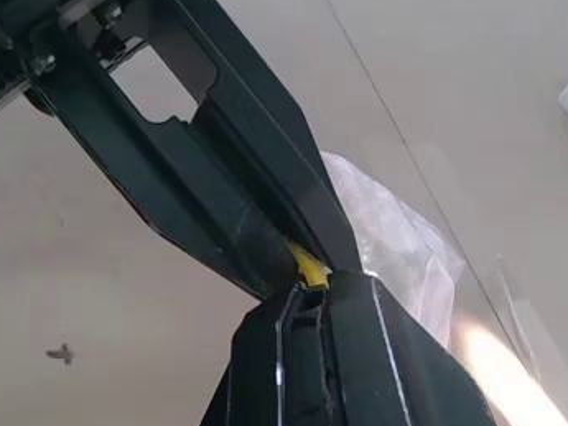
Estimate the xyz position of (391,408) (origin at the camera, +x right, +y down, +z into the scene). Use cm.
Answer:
(1.0, 1.9, 6.3)

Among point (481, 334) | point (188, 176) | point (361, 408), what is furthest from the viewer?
point (481, 334)

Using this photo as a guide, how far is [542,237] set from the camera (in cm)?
41.4

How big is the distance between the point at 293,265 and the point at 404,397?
58 millimetres

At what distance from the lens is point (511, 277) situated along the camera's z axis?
37.8 cm

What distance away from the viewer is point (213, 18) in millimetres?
120

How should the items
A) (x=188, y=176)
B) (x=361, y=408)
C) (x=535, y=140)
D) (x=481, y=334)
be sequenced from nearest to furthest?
(x=361, y=408)
(x=188, y=176)
(x=481, y=334)
(x=535, y=140)

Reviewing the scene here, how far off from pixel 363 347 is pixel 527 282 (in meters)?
0.344

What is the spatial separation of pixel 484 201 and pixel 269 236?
30.7cm

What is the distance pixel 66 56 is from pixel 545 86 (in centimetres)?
47.9

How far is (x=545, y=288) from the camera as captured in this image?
39.2 centimetres

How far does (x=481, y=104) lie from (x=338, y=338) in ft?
1.364

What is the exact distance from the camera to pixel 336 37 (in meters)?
0.444

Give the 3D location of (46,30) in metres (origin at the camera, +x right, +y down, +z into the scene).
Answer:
(-0.039, -0.030, 0.108)

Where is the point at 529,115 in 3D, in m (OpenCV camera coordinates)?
(0.178, -0.070, 0.483)

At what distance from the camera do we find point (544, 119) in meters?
0.493

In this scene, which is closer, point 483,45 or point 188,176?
point 188,176

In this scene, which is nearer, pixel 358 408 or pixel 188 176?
pixel 358 408

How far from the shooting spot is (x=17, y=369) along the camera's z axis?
21.2cm

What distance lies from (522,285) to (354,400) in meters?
0.344

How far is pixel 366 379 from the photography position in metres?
0.066

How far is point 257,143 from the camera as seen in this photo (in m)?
0.119

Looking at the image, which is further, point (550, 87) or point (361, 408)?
point (550, 87)
